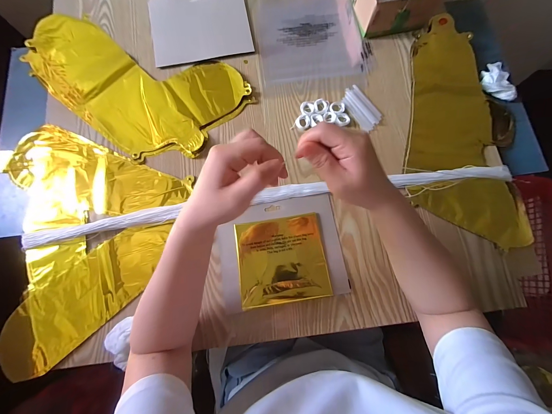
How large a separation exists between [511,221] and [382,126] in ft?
0.87

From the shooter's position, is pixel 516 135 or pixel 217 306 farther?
pixel 516 135

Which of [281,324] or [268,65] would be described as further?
[268,65]

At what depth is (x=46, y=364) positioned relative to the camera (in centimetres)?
37.3

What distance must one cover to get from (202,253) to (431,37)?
59.6 cm

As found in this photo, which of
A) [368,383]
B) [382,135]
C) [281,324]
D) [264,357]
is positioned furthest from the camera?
[264,357]

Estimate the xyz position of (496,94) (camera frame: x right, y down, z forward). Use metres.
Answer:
(0.430, -0.218, 0.485)

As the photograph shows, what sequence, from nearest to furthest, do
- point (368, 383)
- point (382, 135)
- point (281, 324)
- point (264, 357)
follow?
1. point (368, 383)
2. point (281, 324)
3. point (382, 135)
4. point (264, 357)

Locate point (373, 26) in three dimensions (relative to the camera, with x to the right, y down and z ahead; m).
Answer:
(0.184, -0.342, 0.473)

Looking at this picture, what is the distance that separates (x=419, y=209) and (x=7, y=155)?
76.2cm

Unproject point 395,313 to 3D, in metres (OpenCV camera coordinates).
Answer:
(0.184, 0.164, 0.385)

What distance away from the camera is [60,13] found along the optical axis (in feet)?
1.68

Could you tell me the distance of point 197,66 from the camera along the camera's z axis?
0.49 meters

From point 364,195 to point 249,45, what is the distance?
16.83 inches

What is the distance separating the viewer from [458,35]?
1.595ft

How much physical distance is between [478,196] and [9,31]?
1318 mm

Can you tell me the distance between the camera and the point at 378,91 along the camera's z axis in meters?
0.48

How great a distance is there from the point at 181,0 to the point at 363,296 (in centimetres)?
68.2

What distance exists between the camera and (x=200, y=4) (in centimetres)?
52.3

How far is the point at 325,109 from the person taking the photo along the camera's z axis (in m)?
0.46

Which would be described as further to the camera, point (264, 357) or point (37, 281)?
point (264, 357)

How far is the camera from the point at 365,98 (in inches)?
18.40

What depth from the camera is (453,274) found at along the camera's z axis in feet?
1.00
